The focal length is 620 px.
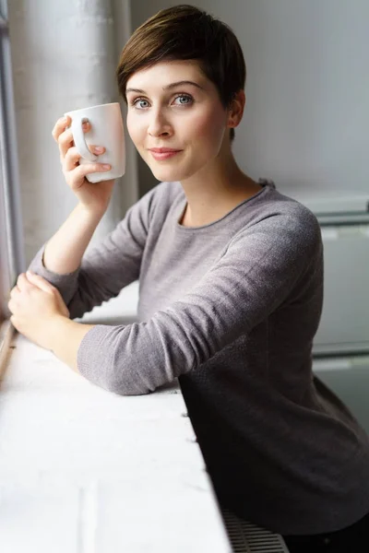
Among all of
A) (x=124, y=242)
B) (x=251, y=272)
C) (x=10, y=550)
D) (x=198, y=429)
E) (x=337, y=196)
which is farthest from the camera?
(x=337, y=196)

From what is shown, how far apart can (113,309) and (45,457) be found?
58 centimetres

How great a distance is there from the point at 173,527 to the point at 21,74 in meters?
1.04

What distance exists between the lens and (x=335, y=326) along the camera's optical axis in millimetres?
1620

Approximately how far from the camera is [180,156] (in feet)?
2.84

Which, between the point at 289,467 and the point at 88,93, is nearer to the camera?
the point at 289,467

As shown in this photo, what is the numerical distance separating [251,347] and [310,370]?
0.17 meters

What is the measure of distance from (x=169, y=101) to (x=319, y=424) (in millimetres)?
544

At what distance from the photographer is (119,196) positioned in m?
1.42

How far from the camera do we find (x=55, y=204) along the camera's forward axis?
133 cm

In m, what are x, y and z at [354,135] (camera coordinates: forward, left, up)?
(1.87, -0.52, 0.43)

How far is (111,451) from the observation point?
0.65 m

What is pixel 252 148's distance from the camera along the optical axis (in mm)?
1823

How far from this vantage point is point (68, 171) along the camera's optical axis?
3.12ft

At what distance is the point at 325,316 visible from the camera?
5.30 ft

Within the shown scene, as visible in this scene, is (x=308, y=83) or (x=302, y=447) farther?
(x=308, y=83)

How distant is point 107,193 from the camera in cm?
103

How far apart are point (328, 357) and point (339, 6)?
100 cm

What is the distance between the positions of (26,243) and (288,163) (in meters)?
0.88

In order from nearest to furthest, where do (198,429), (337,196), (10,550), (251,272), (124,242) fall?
1. (10,550)
2. (251,272)
3. (198,429)
4. (124,242)
5. (337,196)

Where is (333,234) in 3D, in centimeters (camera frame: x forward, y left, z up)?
(157, -38, 11)

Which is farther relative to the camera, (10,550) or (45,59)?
(45,59)

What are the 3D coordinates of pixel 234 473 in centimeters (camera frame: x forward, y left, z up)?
(95, -8, -30)
